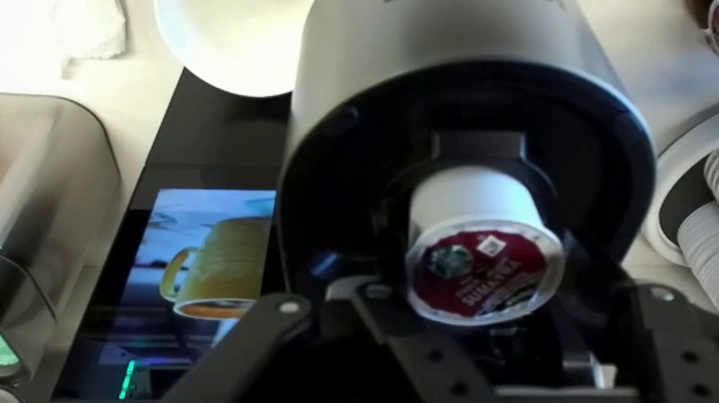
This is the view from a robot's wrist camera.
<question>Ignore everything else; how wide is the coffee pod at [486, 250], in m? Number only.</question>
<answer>0.039</answer>
